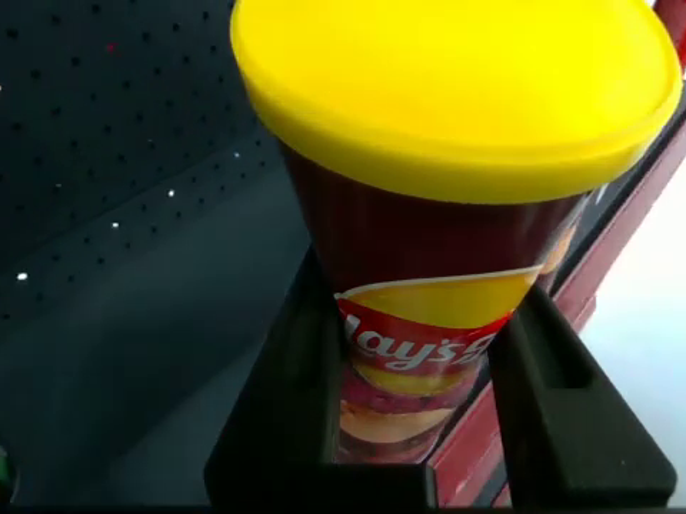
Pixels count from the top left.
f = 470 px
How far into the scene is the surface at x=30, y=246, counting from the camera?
Approximately 14.6 in
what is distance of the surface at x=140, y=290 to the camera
Approximately 16.0 in
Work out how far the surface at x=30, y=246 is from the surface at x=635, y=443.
Approximately 16.3 in
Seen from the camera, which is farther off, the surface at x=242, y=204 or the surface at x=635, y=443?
The surface at x=242, y=204
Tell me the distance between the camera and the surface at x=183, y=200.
Approximately 17.3 in
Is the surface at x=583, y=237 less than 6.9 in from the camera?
No
